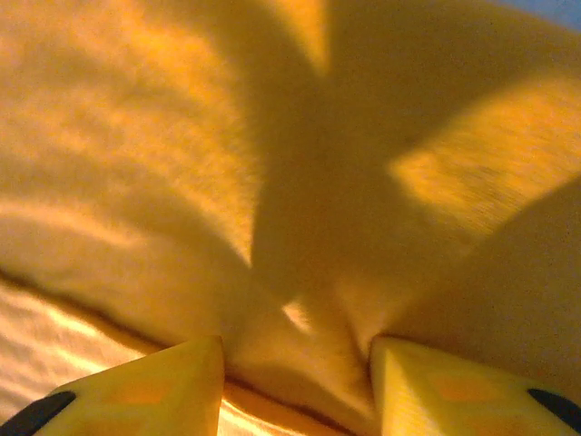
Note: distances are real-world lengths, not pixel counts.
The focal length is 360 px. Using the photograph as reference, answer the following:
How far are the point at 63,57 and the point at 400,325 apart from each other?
0.331 feet

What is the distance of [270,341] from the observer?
3.89 inches

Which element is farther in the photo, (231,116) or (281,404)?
(281,404)

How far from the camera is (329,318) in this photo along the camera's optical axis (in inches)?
3.57

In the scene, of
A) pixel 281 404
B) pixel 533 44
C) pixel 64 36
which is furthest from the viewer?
pixel 281 404

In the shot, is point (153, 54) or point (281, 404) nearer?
point (153, 54)

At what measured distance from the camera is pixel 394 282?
82mm

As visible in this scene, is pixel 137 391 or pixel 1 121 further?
pixel 1 121

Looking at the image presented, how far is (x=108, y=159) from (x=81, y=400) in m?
0.06

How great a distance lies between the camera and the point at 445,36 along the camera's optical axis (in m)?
0.06

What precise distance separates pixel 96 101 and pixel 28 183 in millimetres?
37

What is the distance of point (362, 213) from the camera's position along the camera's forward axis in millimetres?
77

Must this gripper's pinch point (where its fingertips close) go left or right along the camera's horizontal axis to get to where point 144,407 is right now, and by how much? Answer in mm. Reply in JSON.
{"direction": "left", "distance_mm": 26}

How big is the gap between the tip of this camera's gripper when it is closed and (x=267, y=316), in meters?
0.01

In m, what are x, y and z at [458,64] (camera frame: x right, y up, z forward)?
(0.029, 0.028, 0.061)

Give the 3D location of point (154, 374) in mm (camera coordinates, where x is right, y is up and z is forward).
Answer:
(-28, -31, 71)

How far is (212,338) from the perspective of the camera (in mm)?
87

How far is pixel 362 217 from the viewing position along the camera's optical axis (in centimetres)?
7.8

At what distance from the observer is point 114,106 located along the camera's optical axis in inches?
3.22

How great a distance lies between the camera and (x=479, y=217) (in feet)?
0.23

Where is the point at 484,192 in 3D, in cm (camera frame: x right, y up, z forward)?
(3.8, 0.6, 6.9)

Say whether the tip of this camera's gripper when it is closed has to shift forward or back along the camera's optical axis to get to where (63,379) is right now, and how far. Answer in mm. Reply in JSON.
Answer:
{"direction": "forward", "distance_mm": 43}

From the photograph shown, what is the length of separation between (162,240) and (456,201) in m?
0.07

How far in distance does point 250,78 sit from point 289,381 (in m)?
0.08

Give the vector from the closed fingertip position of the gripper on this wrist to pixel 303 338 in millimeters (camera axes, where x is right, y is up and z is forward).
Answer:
(2, 4, 1)

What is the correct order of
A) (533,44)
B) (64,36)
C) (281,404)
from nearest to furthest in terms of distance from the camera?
(533,44) → (64,36) → (281,404)

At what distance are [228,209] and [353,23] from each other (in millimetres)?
47
